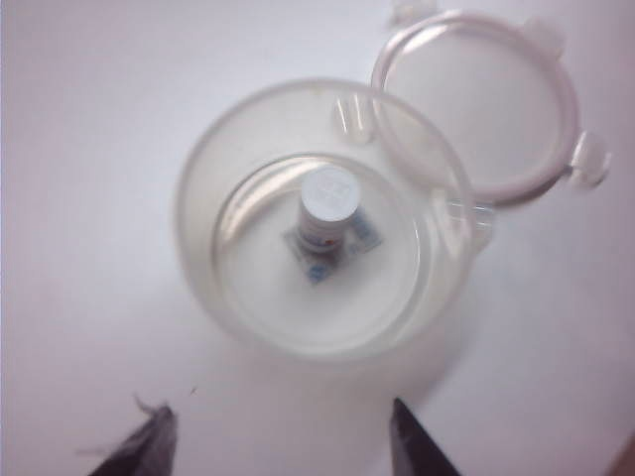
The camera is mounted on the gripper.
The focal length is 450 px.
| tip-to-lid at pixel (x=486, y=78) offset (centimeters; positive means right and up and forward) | 12.9, 1.9, 29.8 |
